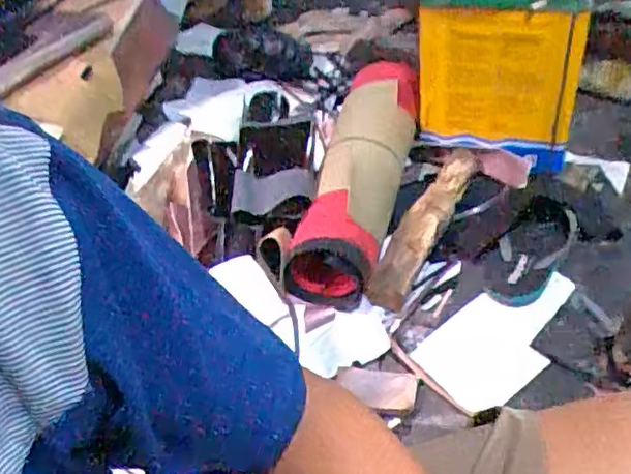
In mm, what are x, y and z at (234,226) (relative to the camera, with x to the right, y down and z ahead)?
(-110, -15, 870)

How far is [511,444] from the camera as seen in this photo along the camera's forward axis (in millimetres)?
367

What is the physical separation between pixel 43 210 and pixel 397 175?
897 millimetres

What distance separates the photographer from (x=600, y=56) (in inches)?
44.24

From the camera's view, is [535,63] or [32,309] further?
[535,63]

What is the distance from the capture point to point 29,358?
0.207m

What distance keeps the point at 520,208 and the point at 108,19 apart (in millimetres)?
690

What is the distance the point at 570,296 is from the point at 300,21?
0.745m

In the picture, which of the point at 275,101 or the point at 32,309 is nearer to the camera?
the point at 32,309

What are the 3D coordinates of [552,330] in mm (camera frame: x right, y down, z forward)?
(298, 118, 809)

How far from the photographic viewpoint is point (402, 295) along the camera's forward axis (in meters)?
0.865

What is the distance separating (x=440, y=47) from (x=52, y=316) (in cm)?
82.1

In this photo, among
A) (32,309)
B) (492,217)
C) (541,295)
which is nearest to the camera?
(32,309)

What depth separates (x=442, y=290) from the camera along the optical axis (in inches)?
35.28

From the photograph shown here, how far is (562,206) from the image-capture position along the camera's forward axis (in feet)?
3.039

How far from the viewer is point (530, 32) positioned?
0.838 metres

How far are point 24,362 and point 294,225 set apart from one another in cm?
64.5

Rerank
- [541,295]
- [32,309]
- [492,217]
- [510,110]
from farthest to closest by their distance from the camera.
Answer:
[510,110], [492,217], [541,295], [32,309]

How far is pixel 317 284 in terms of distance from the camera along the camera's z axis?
0.845 metres

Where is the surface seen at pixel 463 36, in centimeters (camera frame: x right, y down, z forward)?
(20.0, -27.0, 86.7)

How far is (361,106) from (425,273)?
351 millimetres

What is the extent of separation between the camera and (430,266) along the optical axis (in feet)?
2.987
